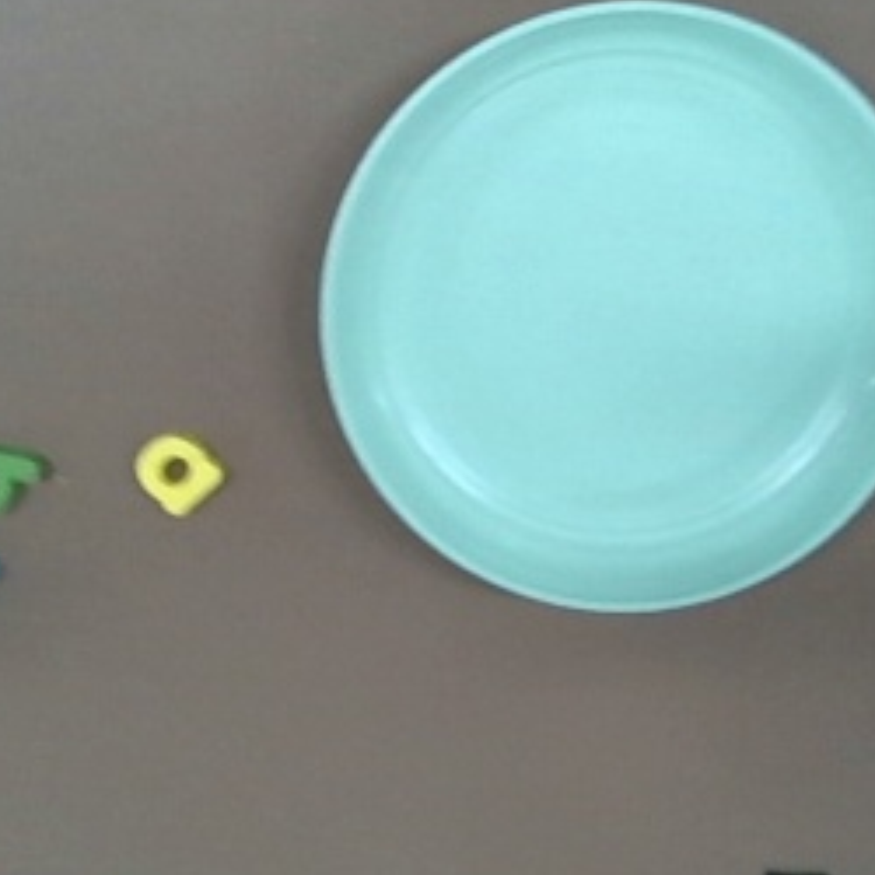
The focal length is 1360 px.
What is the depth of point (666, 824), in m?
0.503
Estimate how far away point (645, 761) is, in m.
0.497
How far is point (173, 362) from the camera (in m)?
0.468
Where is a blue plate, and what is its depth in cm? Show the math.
Location: (638, 278)
Edge pixels: (631, 1), (631, 610)
Size in the image = 610 − 1 = 609 px
Real size ≈ 20.0 cm
Depth = focal length × real size / size in the image = 1360 × 20.0 / 609 = 44.7 cm
